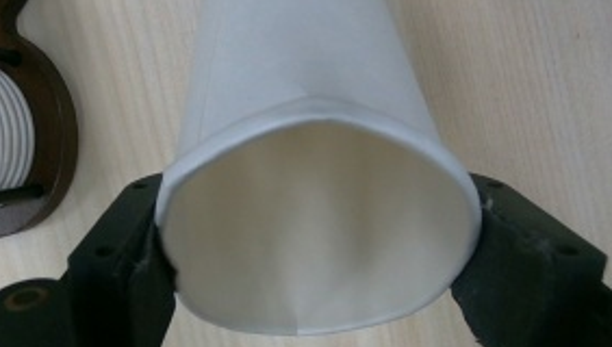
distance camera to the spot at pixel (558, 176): 187 mm.
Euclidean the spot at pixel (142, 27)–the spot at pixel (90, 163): 71 mm.
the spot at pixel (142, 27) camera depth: 212 mm.
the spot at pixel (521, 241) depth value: 74 mm.
